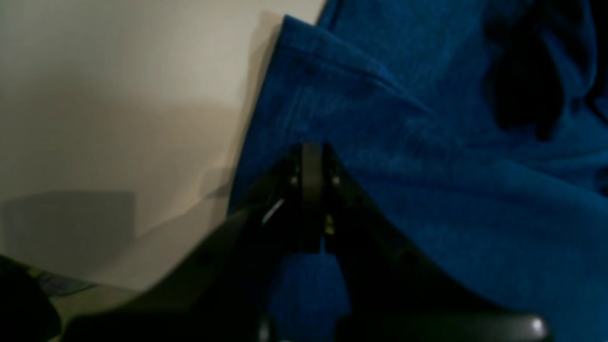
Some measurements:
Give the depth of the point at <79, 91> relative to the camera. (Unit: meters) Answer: Approx. 0.104 m.
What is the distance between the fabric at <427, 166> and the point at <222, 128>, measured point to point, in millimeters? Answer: Approx. 108 mm.
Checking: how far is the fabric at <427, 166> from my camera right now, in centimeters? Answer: Approx. 14.1 cm.
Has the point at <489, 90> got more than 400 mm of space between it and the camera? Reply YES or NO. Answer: NO.
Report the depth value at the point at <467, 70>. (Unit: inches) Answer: Approx. 5.8 in.
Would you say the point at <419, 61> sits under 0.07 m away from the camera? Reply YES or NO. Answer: NO.
